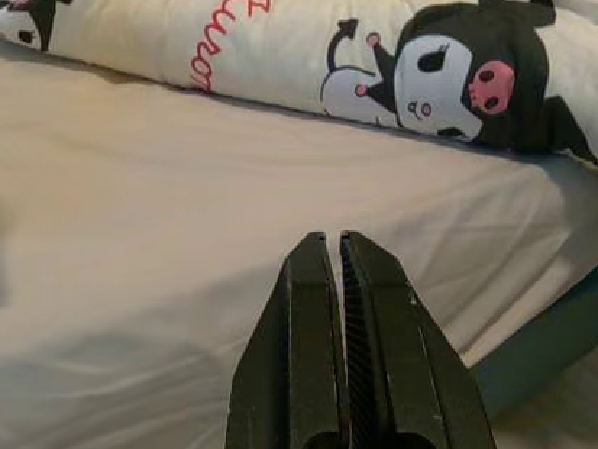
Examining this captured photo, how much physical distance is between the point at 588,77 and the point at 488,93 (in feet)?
0.236

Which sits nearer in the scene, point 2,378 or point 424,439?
point 424,439

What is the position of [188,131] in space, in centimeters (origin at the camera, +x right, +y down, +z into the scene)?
(-8.8, -7.5, 46.3)

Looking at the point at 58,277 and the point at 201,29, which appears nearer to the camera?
the point at 58,277

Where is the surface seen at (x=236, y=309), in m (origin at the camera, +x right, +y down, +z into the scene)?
(-0.036, 0.048, 0.343)

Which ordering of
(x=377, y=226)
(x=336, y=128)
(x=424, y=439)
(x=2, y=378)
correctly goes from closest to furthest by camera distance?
(x=424, y=439) → (x=2, y=378) → (x=377, y=226) → (x=336, y=128)

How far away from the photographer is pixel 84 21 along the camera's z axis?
0.508m

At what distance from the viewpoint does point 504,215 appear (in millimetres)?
461

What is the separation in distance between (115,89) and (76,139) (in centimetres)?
9.7

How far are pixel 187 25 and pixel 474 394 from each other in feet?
1.560

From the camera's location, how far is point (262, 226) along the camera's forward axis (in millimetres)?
376

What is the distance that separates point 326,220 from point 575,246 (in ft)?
0.932

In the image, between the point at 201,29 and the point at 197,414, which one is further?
the point at 201,29

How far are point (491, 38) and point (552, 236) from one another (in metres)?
0.178

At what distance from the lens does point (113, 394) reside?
30.9cm

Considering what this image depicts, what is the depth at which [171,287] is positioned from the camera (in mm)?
327

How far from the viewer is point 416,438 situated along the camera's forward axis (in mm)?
70

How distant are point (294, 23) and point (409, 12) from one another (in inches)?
3.72

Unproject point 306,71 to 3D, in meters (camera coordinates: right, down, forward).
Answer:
(0.006, -0.128, 0.482)

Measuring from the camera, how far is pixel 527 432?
2.752 ft

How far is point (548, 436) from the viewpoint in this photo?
2.745ft

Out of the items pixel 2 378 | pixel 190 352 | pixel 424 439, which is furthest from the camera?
pixel 190 352

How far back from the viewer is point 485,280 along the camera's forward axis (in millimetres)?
473
